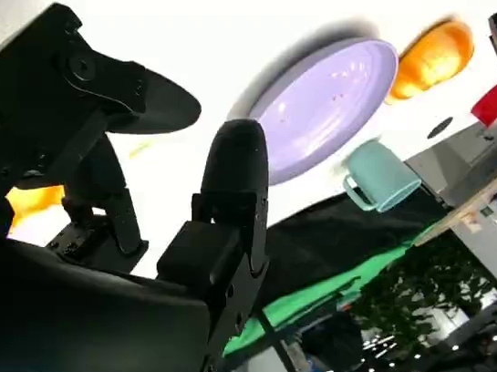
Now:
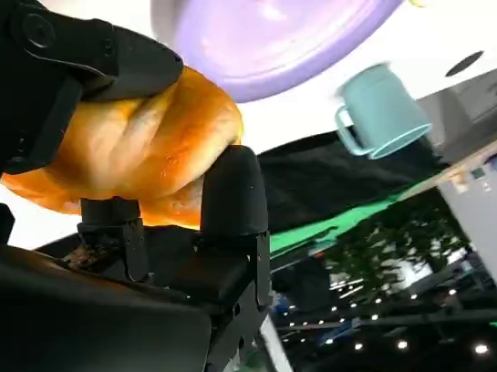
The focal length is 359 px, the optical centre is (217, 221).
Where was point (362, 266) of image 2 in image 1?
[393, 319]
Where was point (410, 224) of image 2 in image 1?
[434, 270]
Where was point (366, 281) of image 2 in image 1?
[399, 334]
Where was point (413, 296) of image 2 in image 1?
[454, 347]
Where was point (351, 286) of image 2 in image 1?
[385, 344]
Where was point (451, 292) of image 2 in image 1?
[495, 338]
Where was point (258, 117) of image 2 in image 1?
[285, 190]
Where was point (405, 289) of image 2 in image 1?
[443, 340]
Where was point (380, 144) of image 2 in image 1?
[383, 200]
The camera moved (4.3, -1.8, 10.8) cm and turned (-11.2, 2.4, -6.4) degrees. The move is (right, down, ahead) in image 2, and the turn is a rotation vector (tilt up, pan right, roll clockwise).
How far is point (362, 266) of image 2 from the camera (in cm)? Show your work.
In image 1: (393, 319)
Lens distortion: small
Without the rotation = (393, 319) rotated by (11.2, -2.4, 6.4) degrees = (361, 262)
Shift in y = 262 - 266 = -4 px, too small to triangulate
Estimated depth ≈ 378.4 cm
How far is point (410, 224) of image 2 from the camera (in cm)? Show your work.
In image 1: (434, 270)
Lens distortion: small
Without the rotation = (434, 270) rotated by (11.2, -2.4, 6.4) degrees = (409, 221)
Shift in y = 221 - 224 = -3 px, too small to triangulate
Estimated depth ≈ 354.9 cm
